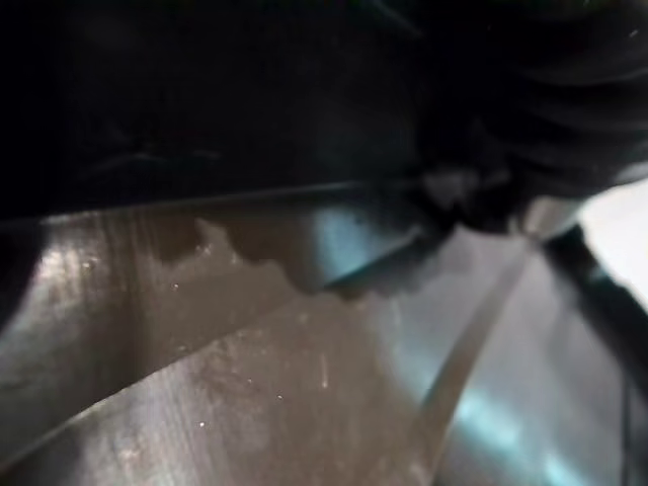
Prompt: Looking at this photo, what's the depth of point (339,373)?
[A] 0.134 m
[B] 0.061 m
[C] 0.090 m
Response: A

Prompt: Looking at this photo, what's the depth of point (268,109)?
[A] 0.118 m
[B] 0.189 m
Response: A

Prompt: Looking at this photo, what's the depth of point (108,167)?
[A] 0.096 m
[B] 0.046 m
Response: A

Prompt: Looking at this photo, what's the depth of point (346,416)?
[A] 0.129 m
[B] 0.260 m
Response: A

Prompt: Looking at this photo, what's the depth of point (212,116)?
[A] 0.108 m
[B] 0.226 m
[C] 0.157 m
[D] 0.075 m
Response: A

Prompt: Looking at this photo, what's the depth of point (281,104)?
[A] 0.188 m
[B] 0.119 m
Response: B

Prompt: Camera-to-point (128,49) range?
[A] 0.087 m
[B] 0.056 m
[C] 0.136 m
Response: A

